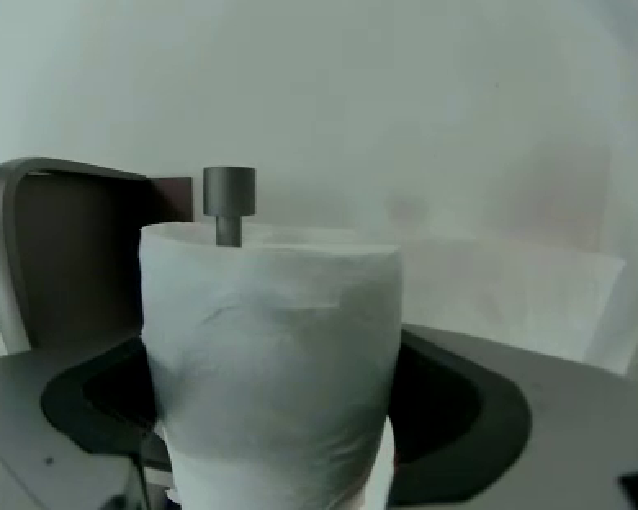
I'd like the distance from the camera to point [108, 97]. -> By my estimate, point [108, 97] is 10.6 centimetres from the camera.
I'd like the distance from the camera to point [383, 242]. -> By my estimate, point [383, 242] is 15.6 centimetres from the camera.
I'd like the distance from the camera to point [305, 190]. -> By my estimate, point [305, 190] is 14.1 centimetres from the camera.
